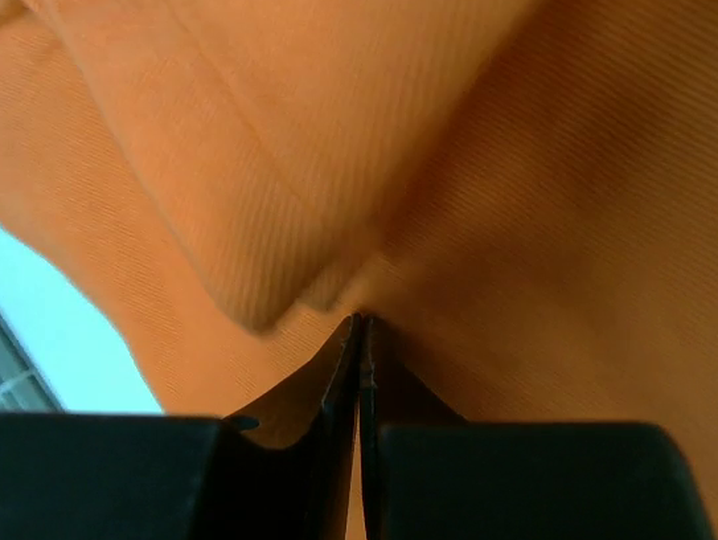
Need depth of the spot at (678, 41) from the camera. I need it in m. 0.093
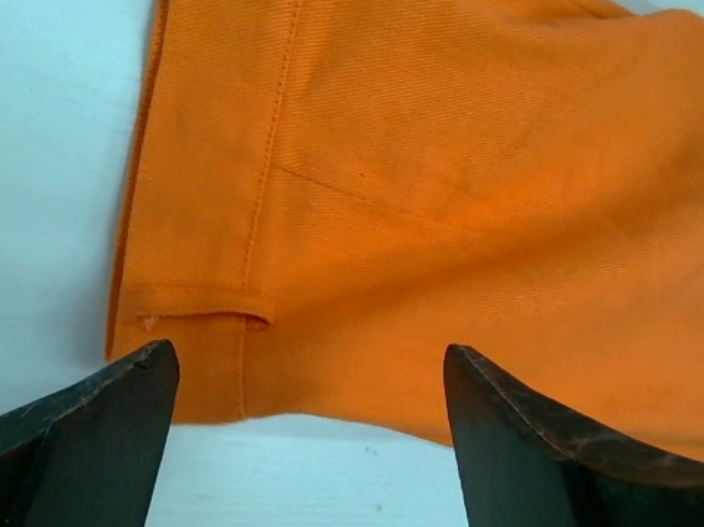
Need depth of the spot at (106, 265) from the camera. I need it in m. 0.202
